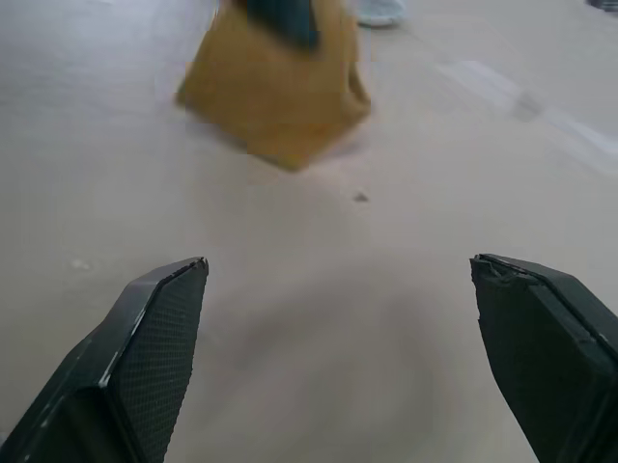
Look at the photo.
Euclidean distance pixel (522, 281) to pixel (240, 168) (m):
0.16
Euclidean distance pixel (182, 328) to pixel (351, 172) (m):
0.15
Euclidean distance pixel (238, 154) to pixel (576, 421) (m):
0.19
